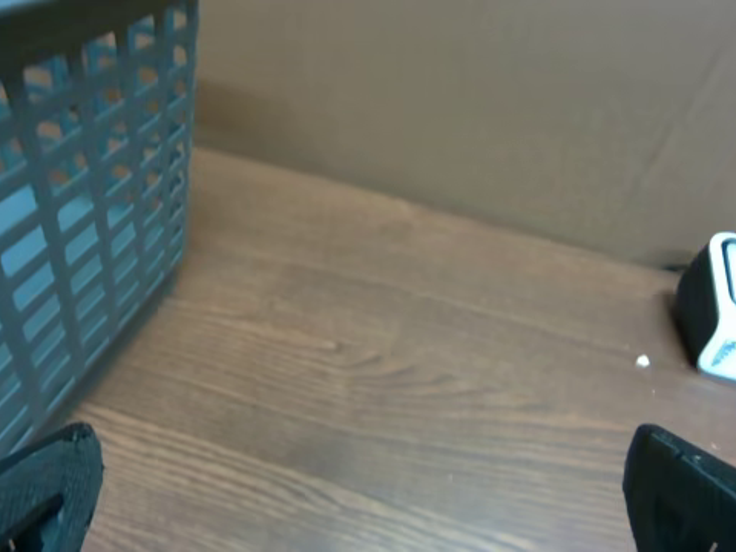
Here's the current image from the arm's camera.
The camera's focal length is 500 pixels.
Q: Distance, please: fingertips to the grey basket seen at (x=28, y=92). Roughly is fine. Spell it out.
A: twenty-one centimetres
